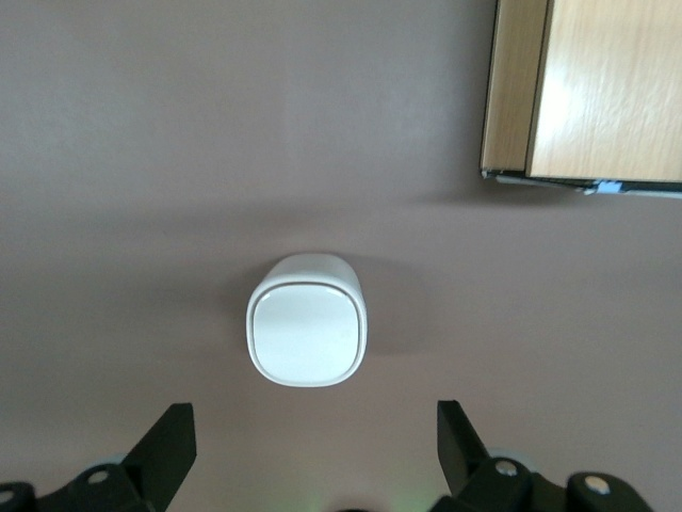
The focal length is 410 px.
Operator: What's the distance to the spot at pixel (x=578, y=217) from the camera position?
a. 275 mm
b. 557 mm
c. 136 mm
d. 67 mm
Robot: b.
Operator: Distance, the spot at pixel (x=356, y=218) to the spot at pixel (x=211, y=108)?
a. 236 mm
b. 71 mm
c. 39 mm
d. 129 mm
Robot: a.
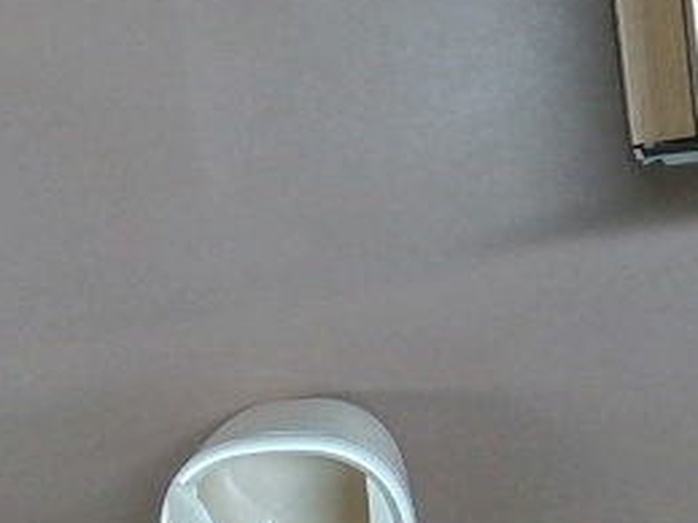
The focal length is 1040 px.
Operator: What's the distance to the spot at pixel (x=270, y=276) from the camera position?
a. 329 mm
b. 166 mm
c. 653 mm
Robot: c.
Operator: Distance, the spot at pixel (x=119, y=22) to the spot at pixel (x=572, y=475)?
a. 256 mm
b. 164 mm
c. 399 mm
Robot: c.
